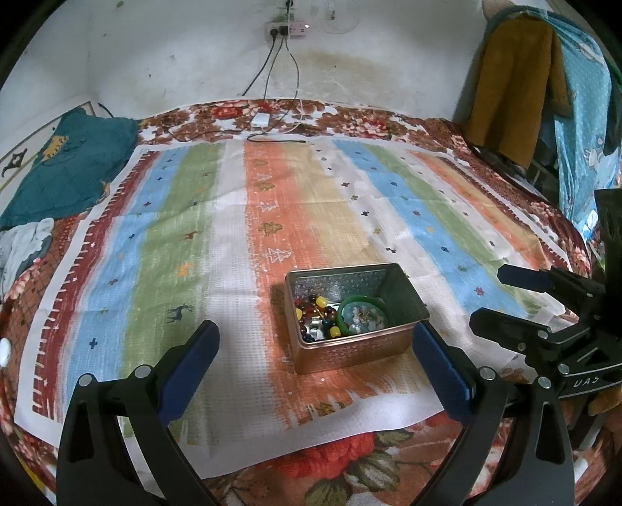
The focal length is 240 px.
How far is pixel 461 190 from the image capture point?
2.267ft

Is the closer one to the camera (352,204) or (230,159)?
(352,204)

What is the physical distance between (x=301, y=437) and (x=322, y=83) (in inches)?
49.19

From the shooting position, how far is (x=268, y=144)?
27.16 inches

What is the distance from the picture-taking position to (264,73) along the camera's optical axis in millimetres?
834

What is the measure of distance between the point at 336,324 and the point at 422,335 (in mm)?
187

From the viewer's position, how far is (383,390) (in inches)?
7.72

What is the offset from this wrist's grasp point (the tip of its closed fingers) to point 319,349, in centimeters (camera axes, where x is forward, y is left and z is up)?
(7.2, -0.4, -4.7)

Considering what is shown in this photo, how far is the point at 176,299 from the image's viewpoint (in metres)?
0.271

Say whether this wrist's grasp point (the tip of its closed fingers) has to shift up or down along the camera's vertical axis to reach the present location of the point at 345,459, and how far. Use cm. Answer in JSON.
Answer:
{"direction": "down", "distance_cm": 12.4}

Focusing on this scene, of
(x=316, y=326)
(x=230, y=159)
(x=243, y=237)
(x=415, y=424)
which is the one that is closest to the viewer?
(x=415, y=424)

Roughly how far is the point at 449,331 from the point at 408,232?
22.7 cm

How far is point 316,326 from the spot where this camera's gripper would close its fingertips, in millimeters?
155

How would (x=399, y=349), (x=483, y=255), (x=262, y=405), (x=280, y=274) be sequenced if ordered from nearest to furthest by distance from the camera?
(x=262, y=405) → (x=399, y=349) → (x=280, y=274) → (x=483, y=255)

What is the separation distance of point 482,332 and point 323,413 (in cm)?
14.8

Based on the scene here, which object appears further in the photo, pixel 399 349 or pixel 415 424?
pixel 399 349

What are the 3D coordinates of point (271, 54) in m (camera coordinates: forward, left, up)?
(0.773, 0.193, 0.906)

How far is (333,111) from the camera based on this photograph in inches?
37.58

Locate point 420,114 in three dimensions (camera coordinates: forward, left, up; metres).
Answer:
(1.131, -0.619, 0.840)

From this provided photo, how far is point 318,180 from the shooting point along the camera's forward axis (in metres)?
0.558

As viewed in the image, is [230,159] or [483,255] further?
[230,159]

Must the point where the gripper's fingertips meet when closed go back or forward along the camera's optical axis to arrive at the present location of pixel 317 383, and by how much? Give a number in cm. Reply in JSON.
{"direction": "forward", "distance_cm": 9.9}

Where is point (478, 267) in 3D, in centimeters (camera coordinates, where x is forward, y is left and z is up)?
(39.7, -32.6, -2.1)

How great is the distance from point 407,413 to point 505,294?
33.0 centimetres

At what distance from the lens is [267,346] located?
0.254 m

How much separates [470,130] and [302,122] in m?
0.952

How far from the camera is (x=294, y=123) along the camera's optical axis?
857 millimetres
